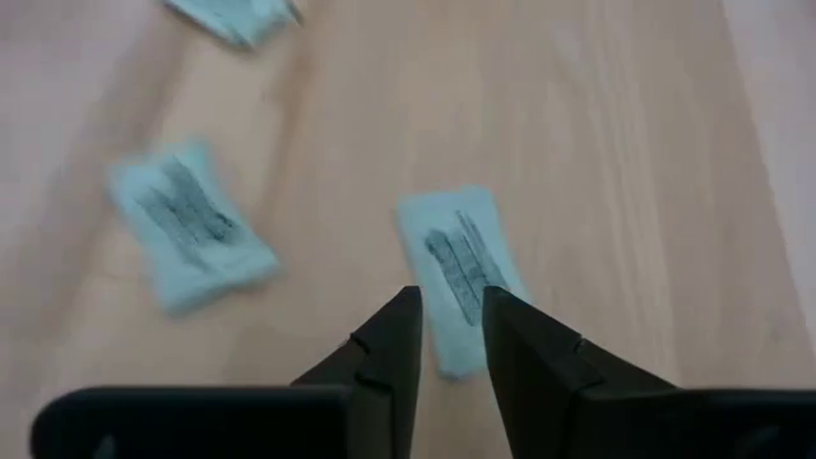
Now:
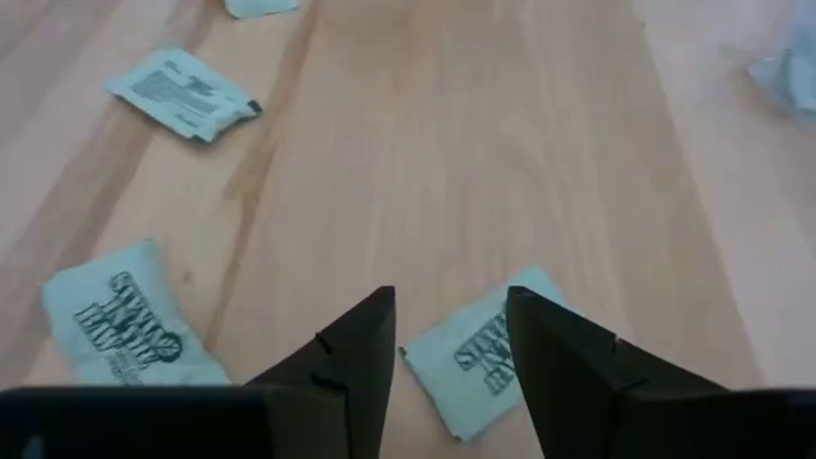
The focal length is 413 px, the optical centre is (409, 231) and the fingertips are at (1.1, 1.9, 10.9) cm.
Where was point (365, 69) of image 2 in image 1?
out of view
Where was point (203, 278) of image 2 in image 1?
[249, 174]
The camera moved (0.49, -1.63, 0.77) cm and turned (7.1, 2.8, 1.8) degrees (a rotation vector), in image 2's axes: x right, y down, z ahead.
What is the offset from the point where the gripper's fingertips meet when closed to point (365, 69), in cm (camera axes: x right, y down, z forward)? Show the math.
Same point in image 1: out of view, so can't triangulate
Depth by eye: about 19.6 cm
Right of the camera = (x - centre x) * depth / focal length = (365 - 409) * 19.6 / 413 = -2.1 cm
Down from the camera = (y - centre y) * depth / focal length = (69 - 231) * 19.6 / 413 = -7.7 cm
From the fingertips = (right, down, depth) - fingertips = (-2.1, -7.7, 19.6) - (1.1, 1.9, 10.9) = (-3.2, -9.6, 8.7) cm
Would closing now pinch that exact spot? no
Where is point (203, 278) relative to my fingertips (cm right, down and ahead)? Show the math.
Same point in image 1: (249, 174)
Lens distortion: small
Without the rotation = (249, 174) rotated by (-7.1, -2.8, -1.8) degrees = (226, 230)
Parallax in y = 230 - 278 = -48 px
Pixels from centre = 230 - 231 = -1 px
Depth = (focal length * move down - pixels from centre * move ahead) / parallax = (413 * (-1.63) - (-1) * 0.77) / (-48) = (-673.19 - (-0.77)) / (-48) = -672.42 / (-48) = 14.0 cm
Right of the camera = (x - centre x) * depth / focal length = (203 - 409) * 14.0 / 413 = -7.0 cm
Down from the camera = (y - centre y) * depth / focal length = (278 - 231) * 14.0 / 413 = 1.6 cm
From the fingertips = (right, down, depth) - fingertips = (-7.0, 1.6, 14.0) - (1.1, 1.9, 10.9) = (-8.1, -0.3, 3.1) cm
Would closing now pinch that exact spot? no
